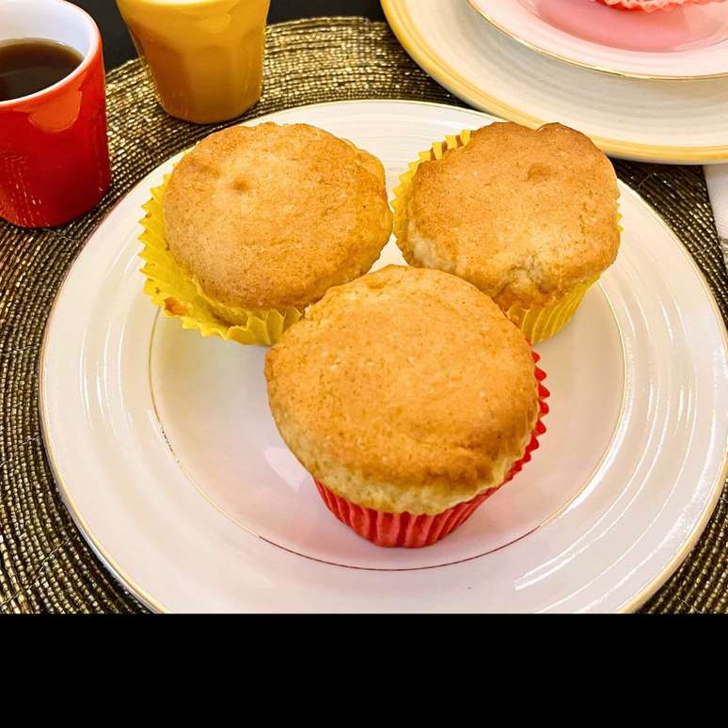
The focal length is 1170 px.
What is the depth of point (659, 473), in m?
0.336
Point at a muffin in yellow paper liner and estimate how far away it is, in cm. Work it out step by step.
Position in the image: (516, 312)
Edge pixels: (409, 166), (563, 325)
Span in pixels = sqrt((563 - 409)**2 + (325 - 166)**2) = 221 px
Actual span ~ 7.0 cm
Depth = focal length * actual span / span in pixels = 1170 * 7.0 / 221 = 37.1 cm
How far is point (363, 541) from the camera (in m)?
0.334
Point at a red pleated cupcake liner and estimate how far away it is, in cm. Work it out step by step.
Position in the image: (423, 523)
Edge pixels: (361, 536), (546, 429)
Span in pixels = sqrt((546 - 361)**2 + (536 - 429)**2) = 214 px
Actual span ~ 5.9 cm
Depth = focal length * actual span / span in pixels = 1170 * 5.9 / 214 = 32.3 cm
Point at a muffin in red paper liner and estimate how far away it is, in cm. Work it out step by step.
Position in the image: (406, 402)
Edge pixels: (339, 289), (471, 512)
Span in pixels = sqrt((471 - 339)**2 + (512 - 289)**2) = 259 px
Actual span ~ 6.9 cm
Depth = focal length * actual span / span in pixels = 1170 * 6.9 / 259 = 31.2 cm
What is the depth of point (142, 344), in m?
0.367
